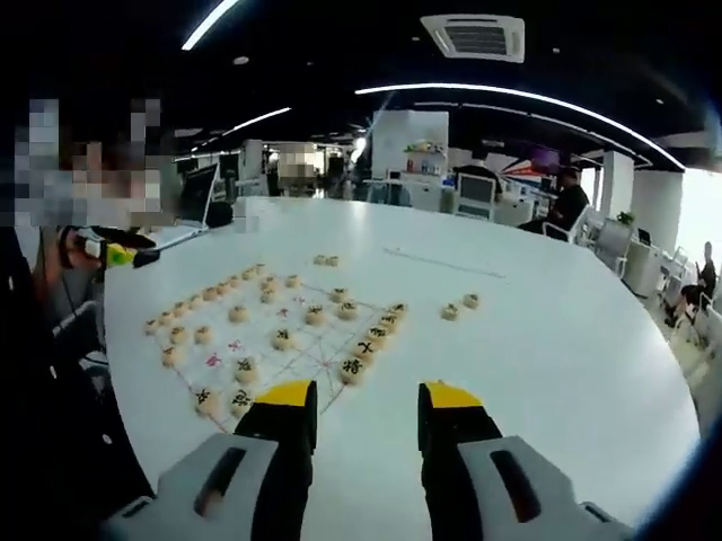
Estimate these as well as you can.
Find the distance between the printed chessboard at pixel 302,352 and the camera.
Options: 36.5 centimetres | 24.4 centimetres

24.4 centimetres

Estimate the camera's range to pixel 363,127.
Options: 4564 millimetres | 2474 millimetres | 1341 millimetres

4564 millimetres

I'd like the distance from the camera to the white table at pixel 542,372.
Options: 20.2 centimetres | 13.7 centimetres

20.2 centimetres

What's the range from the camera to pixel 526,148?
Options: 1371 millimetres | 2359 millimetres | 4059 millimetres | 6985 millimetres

4059 millimetres

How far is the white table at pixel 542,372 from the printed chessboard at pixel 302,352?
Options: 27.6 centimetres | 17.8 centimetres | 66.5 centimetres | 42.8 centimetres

27.6 centimetres

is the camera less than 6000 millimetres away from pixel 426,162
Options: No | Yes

Yes

